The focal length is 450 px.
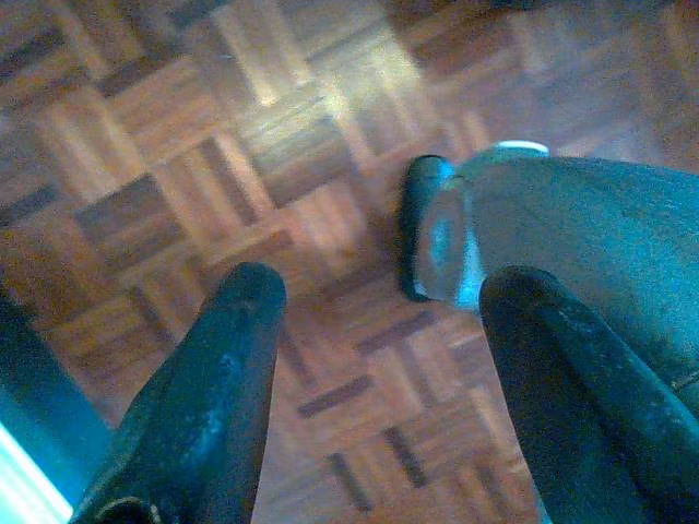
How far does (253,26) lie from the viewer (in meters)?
0.57

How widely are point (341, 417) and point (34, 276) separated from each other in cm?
48.8

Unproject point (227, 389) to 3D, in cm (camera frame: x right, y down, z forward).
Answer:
(-1.7, 1.8, 6.1)

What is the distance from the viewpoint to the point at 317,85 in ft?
1.92

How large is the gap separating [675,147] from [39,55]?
854mm

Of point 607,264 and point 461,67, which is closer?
point 607,264

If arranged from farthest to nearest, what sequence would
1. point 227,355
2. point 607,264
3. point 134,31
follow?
point 134,31 > point 607,264 > point 227,355

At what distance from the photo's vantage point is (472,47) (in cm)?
57.8

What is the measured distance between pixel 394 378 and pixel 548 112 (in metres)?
0.43

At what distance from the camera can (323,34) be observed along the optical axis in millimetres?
570

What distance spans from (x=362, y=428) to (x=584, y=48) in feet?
2.04

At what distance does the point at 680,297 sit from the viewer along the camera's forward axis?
0.09m

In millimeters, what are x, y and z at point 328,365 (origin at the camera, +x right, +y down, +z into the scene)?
(-37, 155, 666)

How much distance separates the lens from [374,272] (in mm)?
641

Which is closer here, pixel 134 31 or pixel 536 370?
pixel 536 370

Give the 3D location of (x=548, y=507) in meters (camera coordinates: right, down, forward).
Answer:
(0.032, 0.040, 0.073)

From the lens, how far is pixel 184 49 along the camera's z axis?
57.2 cm

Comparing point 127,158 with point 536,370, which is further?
point 127,158

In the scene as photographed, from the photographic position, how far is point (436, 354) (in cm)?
67.2

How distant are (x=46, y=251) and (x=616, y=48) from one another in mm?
824

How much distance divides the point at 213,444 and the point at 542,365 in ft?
0.17

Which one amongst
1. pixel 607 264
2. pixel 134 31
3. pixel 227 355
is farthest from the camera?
pixel 134 31

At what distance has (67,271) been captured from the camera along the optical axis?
0.63m
